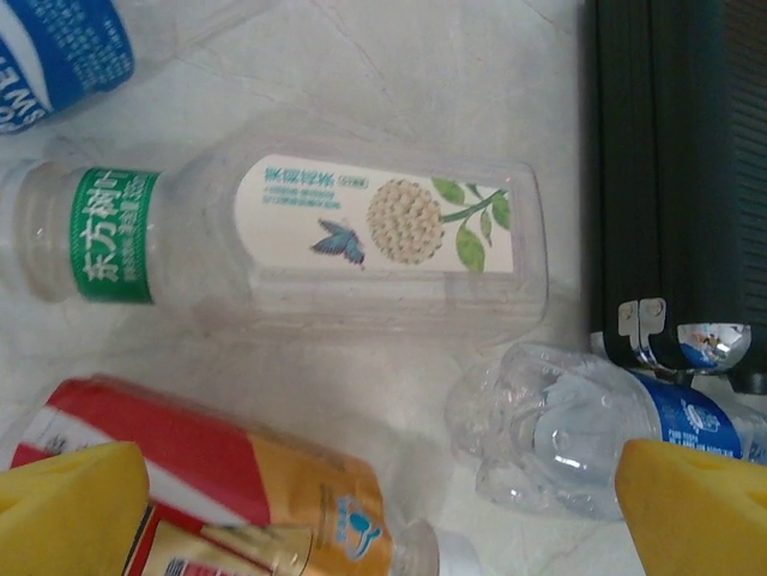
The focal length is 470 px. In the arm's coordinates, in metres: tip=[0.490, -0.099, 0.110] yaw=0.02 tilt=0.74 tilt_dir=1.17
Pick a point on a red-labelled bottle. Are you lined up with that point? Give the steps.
Red-labelled bottle: at (239, 480)
Spot straight below the gripper: (297, 432)
Offset right in the image ≈ -0.025 m
Offset up in the image ≈ -0.005 m
Image right, in the arm's axes = (cos(yaw), sin(yaw)) = (cos(0.02), sin(0.02)) = (1.000, 0.020)
Image up, in the arm's axes = (-sin(yaw), cos(yaw)) = (-0.020, 1.000)
Move = offset right × image right + offset up × image up = -0.025 × (1.000, 0.020) + (-0.005) × (-0.020, 1.000) = (-0.025, -0.005) m
Target = tip + move = (0.490, -0.099) + (-0.025, -0.005) = (0.465, -0.104) m
Length of the move = √((-0.025)² + (-0.005)²) = 0.025 m
Lined up (within 0.02 m)? 0.025 ≥ 0.02, so no
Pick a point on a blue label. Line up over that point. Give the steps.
Blue label: at (695, 420)
Spot straight below the gripper: (297, 432)
Offset right in the image ≈ 0.126 m
Offset up in the image ≈ 0.003 m
Image right, in the arm's axes = (cos(yaw), sin(yaw)) = (cos(0.02), sin(0.02)) = (1.000, 0.020)
Image up, in the arm's axes = (-sin(yaw), cos(yaw)) = (-0.020, 1.000)
Move = offset right × image right + offset up × image up = 0.126 × (1.000, 0.020) + 0.003 × (-0.020, 1.000) = (0.126, 0.006) m
Target = tip + move = (0.490, -0.099) + (0.126, 0.006) = (0.616, -0.093) m
Length of the move = √(0.126² + 0.006²) = 0.126 m
Lined up before moving (within 0.02 m)? 0.126 ≥ 0.02, so no
